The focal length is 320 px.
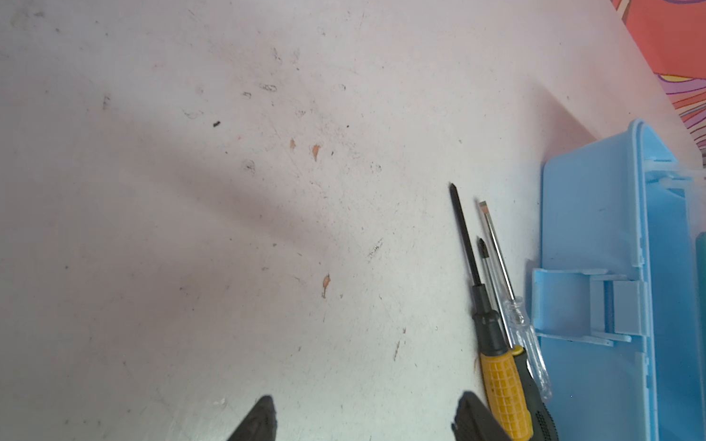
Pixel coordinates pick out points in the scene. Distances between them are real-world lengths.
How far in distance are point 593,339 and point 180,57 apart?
0.921ft

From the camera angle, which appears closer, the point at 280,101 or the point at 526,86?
the point at 280,101

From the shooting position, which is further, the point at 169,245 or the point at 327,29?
the point at 327,29

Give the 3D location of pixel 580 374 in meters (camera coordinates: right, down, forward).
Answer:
(0.159, 0.101, 0.211)

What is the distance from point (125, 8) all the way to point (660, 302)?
16.57 inches

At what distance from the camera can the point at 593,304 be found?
0.212 meters

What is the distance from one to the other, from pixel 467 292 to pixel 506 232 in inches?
2.56

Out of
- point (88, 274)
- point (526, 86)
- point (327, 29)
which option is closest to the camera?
point (88, 274)

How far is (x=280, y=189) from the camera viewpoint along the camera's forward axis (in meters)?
0.153

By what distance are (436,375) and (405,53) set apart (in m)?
0.193

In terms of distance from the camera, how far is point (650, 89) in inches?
19.71

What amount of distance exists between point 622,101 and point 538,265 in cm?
32.0

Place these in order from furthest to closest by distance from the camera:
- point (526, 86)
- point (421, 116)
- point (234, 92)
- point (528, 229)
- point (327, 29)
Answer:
1. point (526, 86)
2. point (528, 229)
3. point (421, 116)
4. point (327, 29)
5. point (234, 92)

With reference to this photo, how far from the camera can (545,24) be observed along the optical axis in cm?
32.6

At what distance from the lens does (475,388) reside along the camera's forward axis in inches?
8.06

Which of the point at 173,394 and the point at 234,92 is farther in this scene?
the point at 234,92

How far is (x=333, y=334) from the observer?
0.516ft

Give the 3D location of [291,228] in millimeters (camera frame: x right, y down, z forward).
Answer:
(-29, 4, 154)

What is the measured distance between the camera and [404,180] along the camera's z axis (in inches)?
7.69

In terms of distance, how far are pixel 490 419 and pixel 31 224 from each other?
15.0 cm

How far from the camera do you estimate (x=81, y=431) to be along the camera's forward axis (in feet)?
0.348

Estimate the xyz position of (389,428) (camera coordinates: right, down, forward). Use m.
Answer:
(0.020, 0.105, 0.166)

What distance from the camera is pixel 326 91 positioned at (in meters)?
0.175
